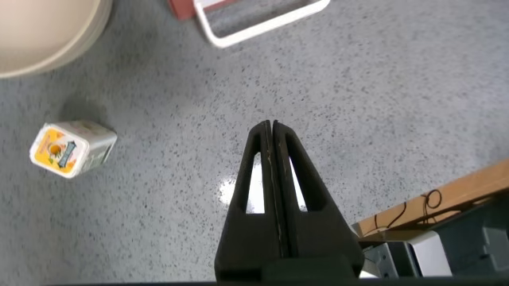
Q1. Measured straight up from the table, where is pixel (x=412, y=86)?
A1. roughly 0.0 cm

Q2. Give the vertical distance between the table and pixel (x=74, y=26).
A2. roughly 2.2 cm

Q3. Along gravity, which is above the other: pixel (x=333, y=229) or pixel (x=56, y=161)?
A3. pixel (x=333, y=229)

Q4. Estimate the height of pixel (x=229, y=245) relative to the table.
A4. roughly 27.0 cm

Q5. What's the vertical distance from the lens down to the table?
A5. roughly 33.5 cm

